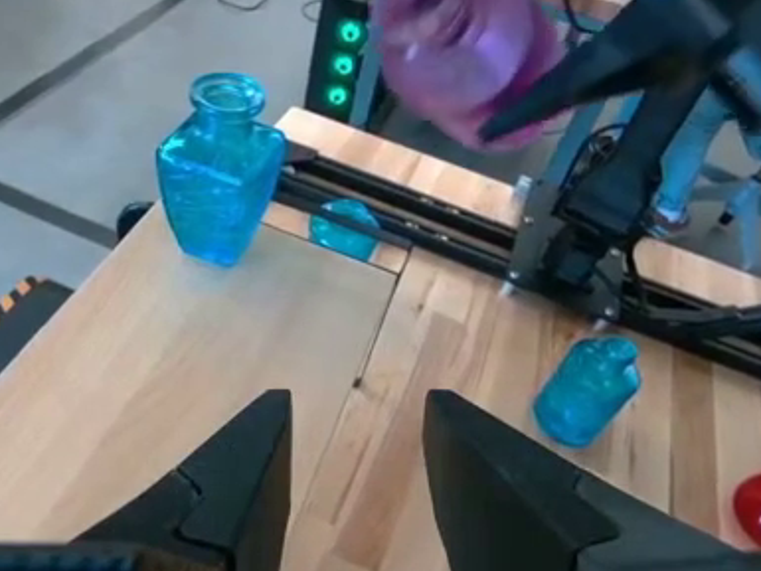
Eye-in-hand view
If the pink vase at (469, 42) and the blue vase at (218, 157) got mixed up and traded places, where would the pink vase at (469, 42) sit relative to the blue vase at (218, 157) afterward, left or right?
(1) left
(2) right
1

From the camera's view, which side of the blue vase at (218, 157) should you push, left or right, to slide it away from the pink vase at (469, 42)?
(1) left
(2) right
2

